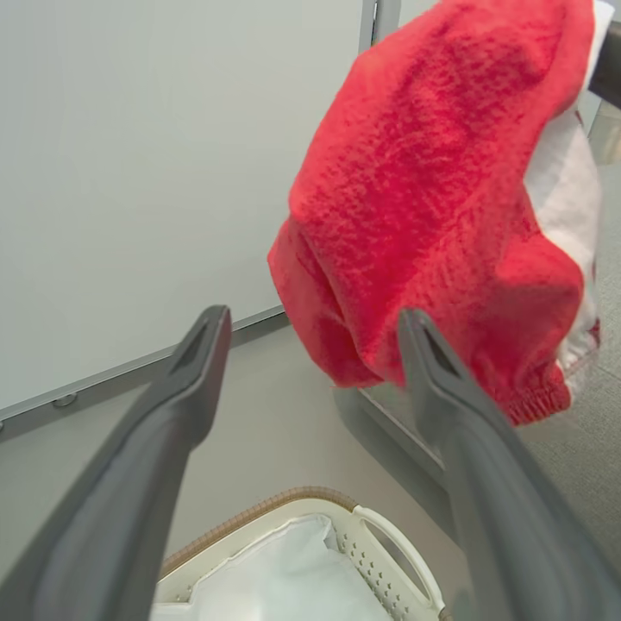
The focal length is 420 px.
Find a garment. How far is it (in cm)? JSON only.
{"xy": [442, 222], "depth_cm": 15.3}
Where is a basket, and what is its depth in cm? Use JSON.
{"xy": [288, 505], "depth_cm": 43.8}
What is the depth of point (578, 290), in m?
0.138
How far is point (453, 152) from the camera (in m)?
0.146
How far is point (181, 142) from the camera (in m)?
0.574
